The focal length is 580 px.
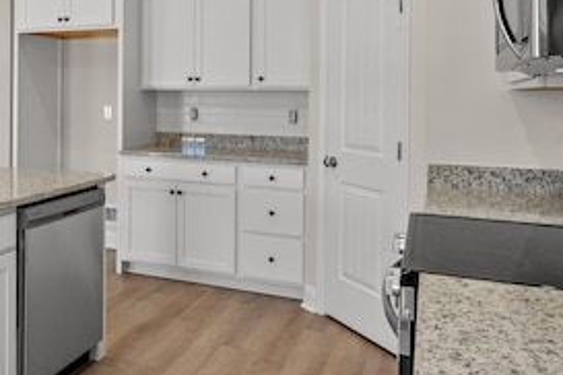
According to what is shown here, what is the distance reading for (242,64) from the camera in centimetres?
406

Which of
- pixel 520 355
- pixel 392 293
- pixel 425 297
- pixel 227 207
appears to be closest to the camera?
pixel 520 355

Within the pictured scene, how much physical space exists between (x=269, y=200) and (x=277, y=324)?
769 mm

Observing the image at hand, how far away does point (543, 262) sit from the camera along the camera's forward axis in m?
1.67

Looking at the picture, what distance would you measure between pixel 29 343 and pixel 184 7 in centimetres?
265

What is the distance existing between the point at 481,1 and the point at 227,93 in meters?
2.17

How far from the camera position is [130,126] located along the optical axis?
4.24 m

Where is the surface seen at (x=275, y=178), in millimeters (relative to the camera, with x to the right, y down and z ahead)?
(-68, -76, 3883)

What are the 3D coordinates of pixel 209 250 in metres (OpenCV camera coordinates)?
(-0.52, 0.42, 4.09)

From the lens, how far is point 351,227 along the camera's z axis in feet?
11.4

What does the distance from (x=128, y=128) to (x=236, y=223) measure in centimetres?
108

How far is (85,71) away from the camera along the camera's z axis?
4916 mm

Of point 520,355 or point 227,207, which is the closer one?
point 520,355

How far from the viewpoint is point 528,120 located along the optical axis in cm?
268

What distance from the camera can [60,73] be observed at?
495 cm

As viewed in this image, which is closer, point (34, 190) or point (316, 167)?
point (34, 190)

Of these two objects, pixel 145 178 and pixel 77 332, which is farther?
pixel 145 178

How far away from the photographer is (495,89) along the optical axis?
270 centimetres

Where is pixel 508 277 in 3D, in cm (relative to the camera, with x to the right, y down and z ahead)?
(50, 19, 152)

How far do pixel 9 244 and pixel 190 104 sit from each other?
8.33ft

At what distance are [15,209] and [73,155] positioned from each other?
3001mm

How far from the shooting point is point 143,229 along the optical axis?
4196 millimetres

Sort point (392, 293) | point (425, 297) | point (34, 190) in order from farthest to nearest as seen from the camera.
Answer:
point (34, 190) > point (392, 293) > point (425, 297)
